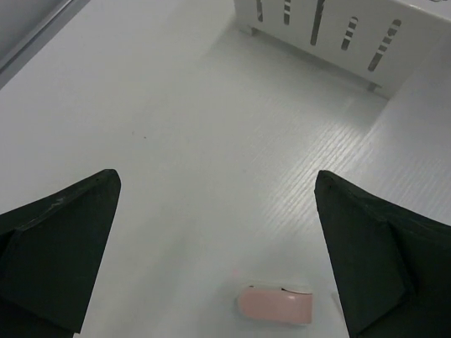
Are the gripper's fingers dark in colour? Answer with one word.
Yes

What does the eraser at pixel 275,305 measure lengthwise? Use inches.
2.5

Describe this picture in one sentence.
Two dark gripper fingers reach over a pale surface with a small pink object on it and a white slotted object near the top right.

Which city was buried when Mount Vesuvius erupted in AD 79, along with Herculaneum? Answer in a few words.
Pompeii

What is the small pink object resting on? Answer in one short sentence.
The pink object is on a pale, smooth surface.

For this image, determine the depth of the eraser at pixel 275,305. Use inches.
10.6

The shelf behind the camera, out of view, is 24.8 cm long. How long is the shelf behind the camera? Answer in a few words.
24.8 cm

